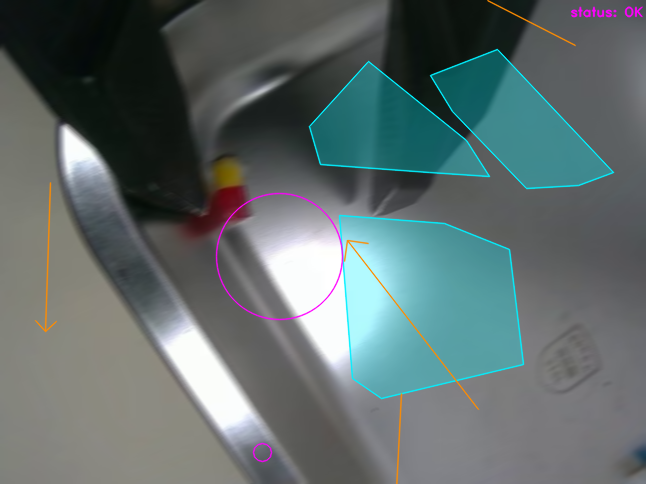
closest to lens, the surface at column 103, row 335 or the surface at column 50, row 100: the surface at column 50, row 100
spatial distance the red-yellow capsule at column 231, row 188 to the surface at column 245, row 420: 59 millimetres
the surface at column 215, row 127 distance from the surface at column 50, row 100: 47 millimetres
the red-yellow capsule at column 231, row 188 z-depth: 109 millimetres
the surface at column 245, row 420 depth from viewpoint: 92 millimetres
